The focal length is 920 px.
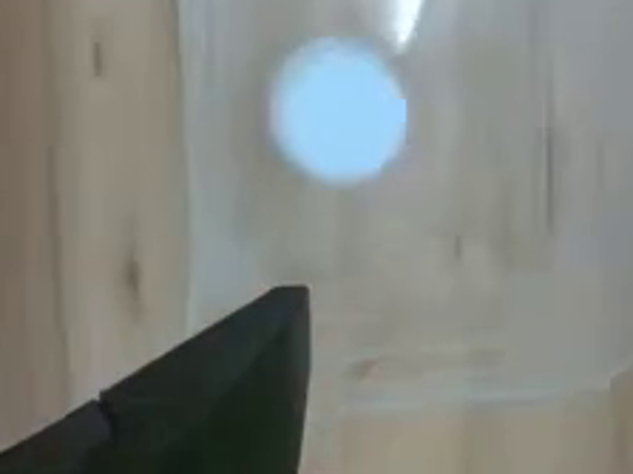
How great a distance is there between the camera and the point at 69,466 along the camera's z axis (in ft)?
0.220

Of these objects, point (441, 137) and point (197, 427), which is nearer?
point (197, 427)

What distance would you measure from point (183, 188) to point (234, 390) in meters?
0.255

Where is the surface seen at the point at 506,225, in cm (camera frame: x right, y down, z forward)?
(7.2, -0.4, 34.2)

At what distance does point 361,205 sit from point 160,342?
0.087 metres

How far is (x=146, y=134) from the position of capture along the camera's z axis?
325 mm

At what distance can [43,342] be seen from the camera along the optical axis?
0.339 meters

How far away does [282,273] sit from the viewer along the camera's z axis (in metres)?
0.340

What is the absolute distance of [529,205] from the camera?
1.119 feet

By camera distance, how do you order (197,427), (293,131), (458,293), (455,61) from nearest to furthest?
(197,427) < (293,131) < (455,61) < (458,293)

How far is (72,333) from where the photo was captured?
1.113 feet

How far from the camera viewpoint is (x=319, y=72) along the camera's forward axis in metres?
0.251

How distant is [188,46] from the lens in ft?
1.046

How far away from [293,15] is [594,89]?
114mm

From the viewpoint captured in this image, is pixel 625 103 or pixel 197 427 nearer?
pixel 197 427

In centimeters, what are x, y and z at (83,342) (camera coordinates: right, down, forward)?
(-8.0, 3.6, 34.0)

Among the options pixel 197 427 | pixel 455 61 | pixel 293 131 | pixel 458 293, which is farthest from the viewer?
pixel 458 293

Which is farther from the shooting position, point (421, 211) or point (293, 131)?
point (421, 211)

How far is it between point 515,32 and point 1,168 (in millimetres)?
184

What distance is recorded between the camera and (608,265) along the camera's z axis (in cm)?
34.9

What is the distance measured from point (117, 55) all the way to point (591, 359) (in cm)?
21.0

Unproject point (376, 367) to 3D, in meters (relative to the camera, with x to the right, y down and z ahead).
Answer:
(0.023, 0.048, 0.351)

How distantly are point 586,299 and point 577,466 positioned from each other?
7.0cm
